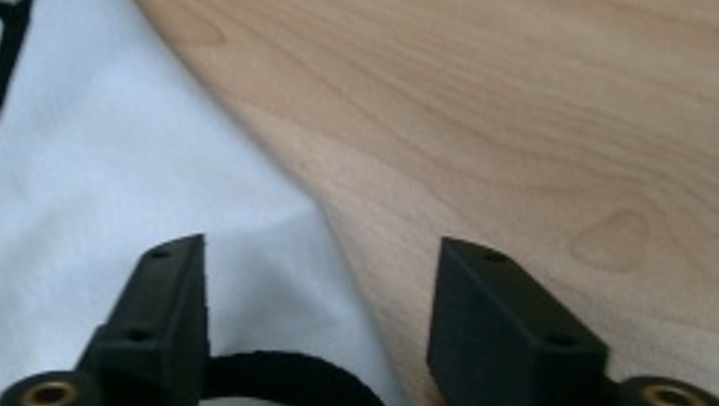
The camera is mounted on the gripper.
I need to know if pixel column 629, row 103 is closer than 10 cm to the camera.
No.
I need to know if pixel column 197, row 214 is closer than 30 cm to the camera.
Yes.
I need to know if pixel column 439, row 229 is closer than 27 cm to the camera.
Yes.
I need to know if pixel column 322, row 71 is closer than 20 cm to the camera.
Yes.
